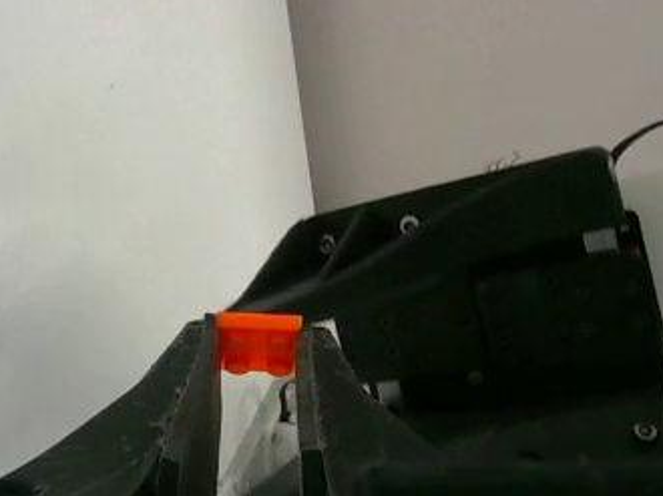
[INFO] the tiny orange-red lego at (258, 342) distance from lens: 144 millimeters
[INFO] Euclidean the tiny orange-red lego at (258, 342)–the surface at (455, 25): 753 millimeters
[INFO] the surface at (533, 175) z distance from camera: 219 millimeters
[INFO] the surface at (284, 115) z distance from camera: 799 millimeters
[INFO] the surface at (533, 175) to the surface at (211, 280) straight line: 443 millimeters
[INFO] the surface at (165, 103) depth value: 550 millimeters
